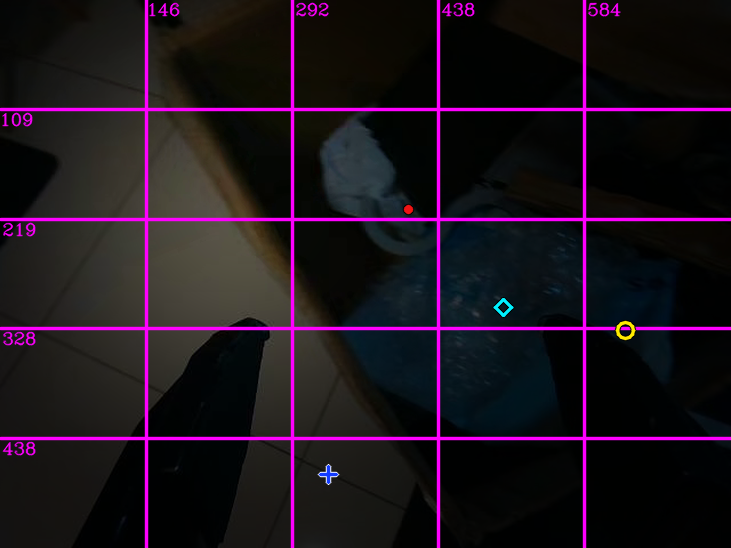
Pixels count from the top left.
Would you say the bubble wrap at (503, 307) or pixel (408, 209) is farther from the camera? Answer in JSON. {"value": "pixel (408, 209)"}
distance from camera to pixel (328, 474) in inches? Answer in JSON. {"value_in": 30.2}
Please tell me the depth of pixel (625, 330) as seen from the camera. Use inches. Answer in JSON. {"value_in": 10.6}
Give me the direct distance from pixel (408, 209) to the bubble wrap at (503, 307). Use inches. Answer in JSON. {"value_in": 4.3}
